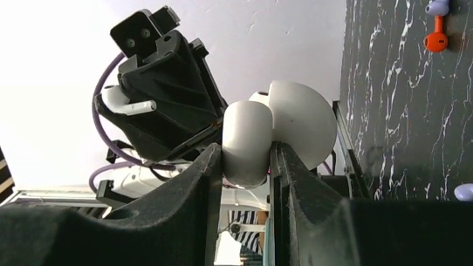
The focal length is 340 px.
Q1. Can the hand, opened 3.2 centimetres, get around the white pod at (247, 119)? True or false?
A1. true

Q2. The lilac earbud at (437, 8) and the white pod at (247, 119): which is further from the camera? Answer in a sentence.
A2. The lilac earbud is deeper.

Q3. Measure the lilac earbud at (437, 8) to the white pod at (247, 119), straight line. Give it in centimeters. Roughly is fine. Answer in a sentence.
A3. I get 21 centimetres.

Q4. Looking at this picture, how long is the white pod at (247, 119)? Give it in centimeters. Roughly is fine. Tell me briefly.
A4. Approximately 3 centimetres.

